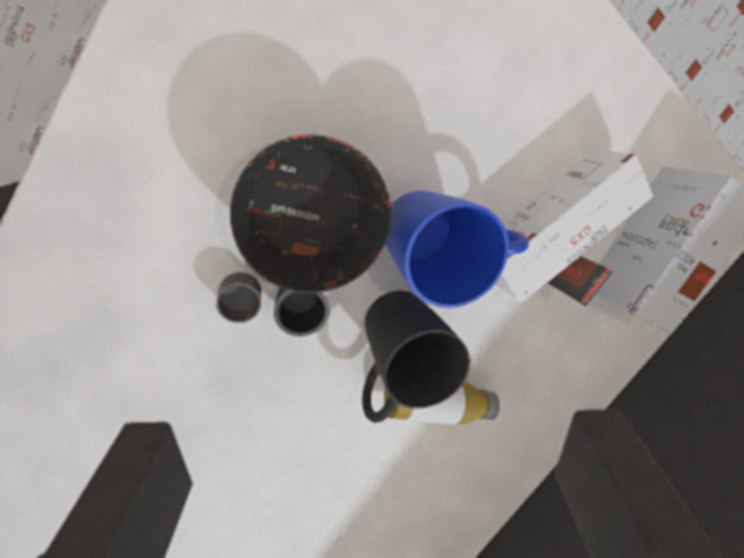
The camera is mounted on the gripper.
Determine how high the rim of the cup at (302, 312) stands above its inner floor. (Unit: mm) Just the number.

32

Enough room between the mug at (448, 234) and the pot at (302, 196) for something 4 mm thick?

yep

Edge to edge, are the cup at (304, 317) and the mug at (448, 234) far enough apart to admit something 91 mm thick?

nope

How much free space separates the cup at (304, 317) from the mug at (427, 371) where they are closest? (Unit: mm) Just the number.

40

